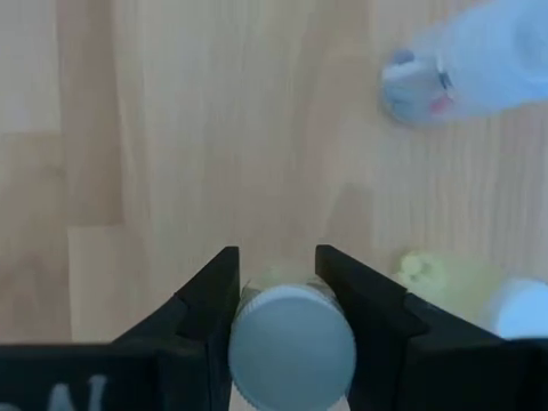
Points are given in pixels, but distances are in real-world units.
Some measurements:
Determine the distance from the spot at pixel <133, 38> to the spot at pixel <325, 262>. Answer: About 114 mm
depth from camera for the spot at pixel <133, 38> Answer: About 140 mm
Give me the depth of the spot at pixel <362, 99>. Answer: About 159 mm
How far from the camera would you say the spot at pixel <80, 230> is? Answer: About 183 mm
I'm wondering how far the spot at pixel <167, 164> is from the spot at pixel <402, 112>. Answer: About 99 mm
